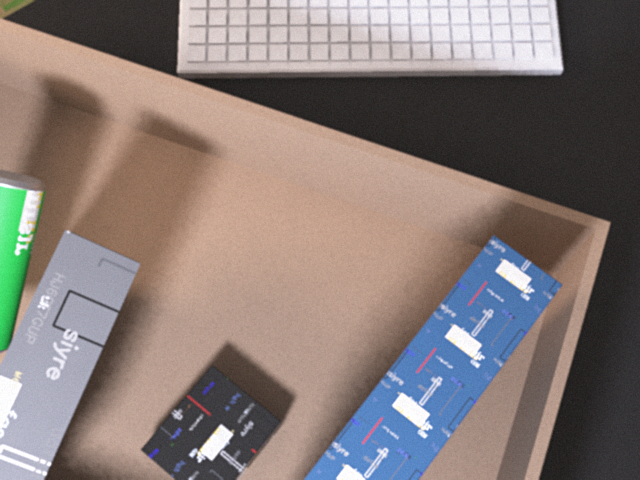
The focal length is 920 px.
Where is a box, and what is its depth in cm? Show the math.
Position in the image: (212, 432)
Edge pixels: (176, 407), (248, 467)
Apparent size = √((248 − 176)² + (467 − 407)²) = 94 px
True size ≈ 7.4 cm
Distance from the camera = focal length × true size / apparent size = 920 × 7.4 / 94 = 72.4 cm
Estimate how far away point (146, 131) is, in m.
0.84
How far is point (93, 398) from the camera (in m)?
0.77
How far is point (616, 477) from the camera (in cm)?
75.0
